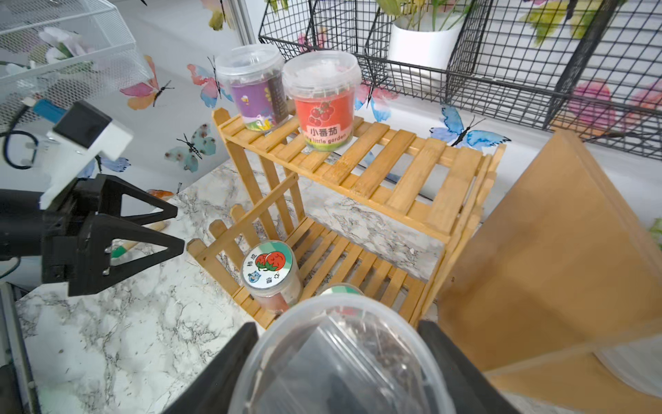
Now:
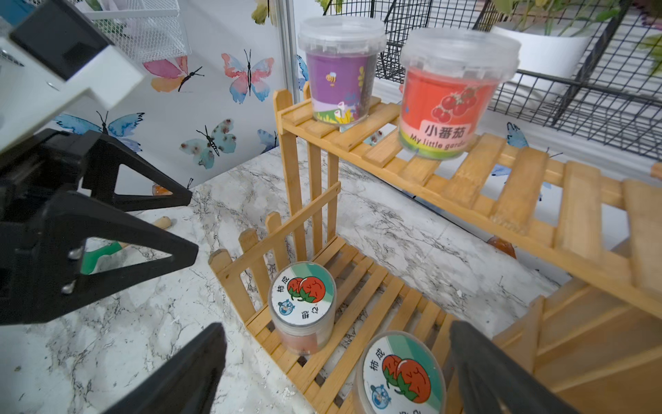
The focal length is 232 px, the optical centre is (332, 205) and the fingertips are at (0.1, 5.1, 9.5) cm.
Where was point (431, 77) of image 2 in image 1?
[297, 99]
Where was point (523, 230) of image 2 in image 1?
[366, 196]
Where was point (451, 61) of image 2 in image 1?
[304, 88]
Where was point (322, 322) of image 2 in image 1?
[283, 284]
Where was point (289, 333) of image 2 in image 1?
[258, 295]
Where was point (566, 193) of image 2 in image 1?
[412, 164]
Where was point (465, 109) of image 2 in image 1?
[328, 115]
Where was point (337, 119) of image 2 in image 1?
[260, 127]
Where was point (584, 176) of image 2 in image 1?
[431, 148]
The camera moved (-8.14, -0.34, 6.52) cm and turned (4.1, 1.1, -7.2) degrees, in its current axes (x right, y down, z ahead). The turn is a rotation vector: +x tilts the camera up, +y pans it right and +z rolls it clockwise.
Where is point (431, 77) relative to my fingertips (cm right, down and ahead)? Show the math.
Match in image 1: (297, 99)
Lens distortion: small
Without the rotation = (297, 99) rotated by (-4.1, -1.1, 7.2) degrees = (306, 115)
Parallax in x = 306 - 431 = -125 px
Pixels from centre = 306 - 332 = -26 px
Depth = (focal length × move right - pixels from centre × move ahead) / parallax = (232 × (-8.14) - (-26) × 6.52) / (-125) = (-1888.48 - (-169.52)) / (-125) = -1718.96 / (-125) = 13.8 cm
Right of the camera ≈ 5.9 cm
Down from the camera ≈ -7.1 cm
From the fingertips = (right, down, depth) - fingertips = (5.9, -7.1, 13.8) - (0.1, 5.1, 9.5) = (5.8, -12.2, 4.3) cm
Between the fingers? no
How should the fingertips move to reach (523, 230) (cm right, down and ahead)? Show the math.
Match in image 1: (366, 196)
Lens distortion: small
Without the rotation = (366, 196) rotated by (-4.1, -1.1, 7.2) degrees = (361, 217)
Parallax in x = 361 - 523 = -162 px
Pixels from centre = 361 - 332 = 29 px
Depth = (focal length × move right - pixels from centre × move ahead) / parallax = (232 × (-8.14) - 29 × 6.52) / (-162) = (-1888.48 - 189.08) / (-162) = -2077.56 / (-162) = 12.8 cm
Right of the camera = (x - centre x) × depth / focal length = (523 - 332) × 12.8 / 232 = 10.5 cm
Down from the camera = (y - centre y) × depth / focal length = (230 - 205) × 12.8 / 232 = 1.4 cm
From the fingertips = (right, down, depth) - fingertips = (10.5, 1.4, 12.8) - (0.1, 5.1, 9.5) = (10.4, -3.7, 3.3) cm
Between the fingers? no
